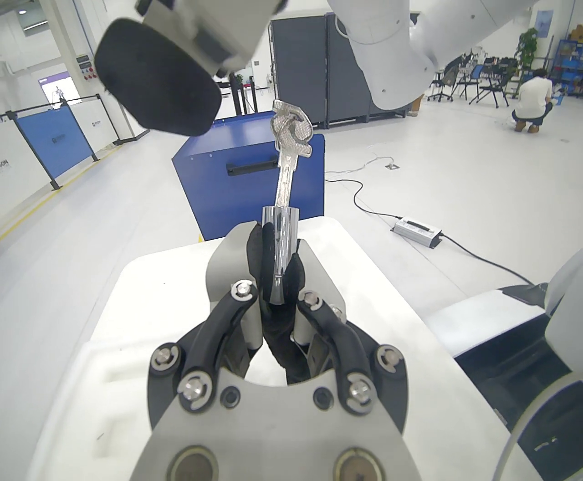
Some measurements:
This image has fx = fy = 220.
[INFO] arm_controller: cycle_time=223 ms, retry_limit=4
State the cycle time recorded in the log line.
The recorded cycle time is 223 ms.
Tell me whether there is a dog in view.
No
How far apart, point to point, are the point at pixel (280, 227) and pixel (176, 196), in metres? Leave out the unit.
2.580
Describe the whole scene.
A robot gripper holds a shiny metal object upright above a white surface, with a blue box just beyond it. Parts of white robotic equipment reach in from the top and right. Behind them is a bright indoor space with a pale floor, dark panels, chairs and a person in a white top near the right edge.
Compare pixel (344, 212) with the point at pixel (280, 227): which one is closer to the camera?
point at pixel (280, 227)
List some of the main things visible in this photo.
Gripper, metal object, blue box, white table, chairs, seated person
Pixel (80, 161): more than 2.4 meters from the lens or not?
yep
From where the camera stands, is pixel (254, 170) or pixel (176, 196) closer?
pixel (254, 170)
